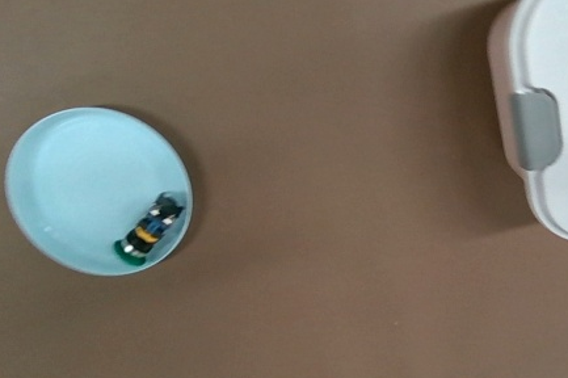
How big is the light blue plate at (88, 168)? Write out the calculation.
True size ≈ 18.5 cm
Edges: (33, 125), (163, 256)
Size in pixels = √((163 - 33)² + (256 - 125)²) = 185 px
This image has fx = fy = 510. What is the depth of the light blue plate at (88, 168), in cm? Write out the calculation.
Depth = focal length × true size / size in pixels = 510 × 18.5 / 185 = 51.0 cm
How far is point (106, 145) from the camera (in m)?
0.534
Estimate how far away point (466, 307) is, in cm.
63.9
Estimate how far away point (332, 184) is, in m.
0.571
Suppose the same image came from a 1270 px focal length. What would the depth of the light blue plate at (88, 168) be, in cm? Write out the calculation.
Depth = focal length × true size / size in pixels = 1270 × 18.5 / 185 = 127.0 cm
